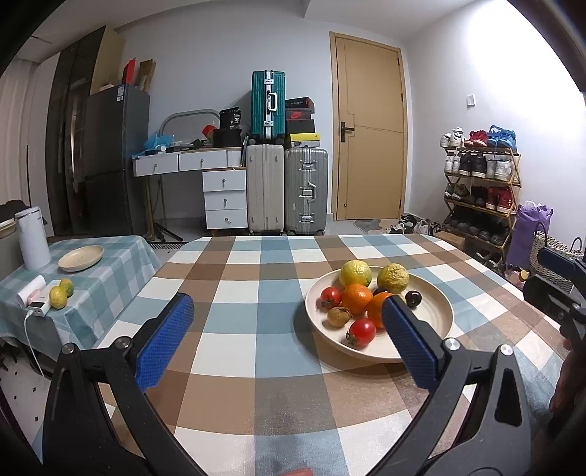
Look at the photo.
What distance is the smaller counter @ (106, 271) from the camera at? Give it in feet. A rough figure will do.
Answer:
2
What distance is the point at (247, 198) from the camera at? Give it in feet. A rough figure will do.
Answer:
7
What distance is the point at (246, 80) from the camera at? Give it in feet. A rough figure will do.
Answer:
7
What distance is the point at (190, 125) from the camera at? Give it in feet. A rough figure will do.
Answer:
7
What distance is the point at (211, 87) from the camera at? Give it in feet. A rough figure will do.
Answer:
7
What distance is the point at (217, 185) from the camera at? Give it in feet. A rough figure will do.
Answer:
6
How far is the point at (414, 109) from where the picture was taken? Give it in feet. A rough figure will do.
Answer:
9
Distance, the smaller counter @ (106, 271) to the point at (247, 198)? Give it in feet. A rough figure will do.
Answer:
5
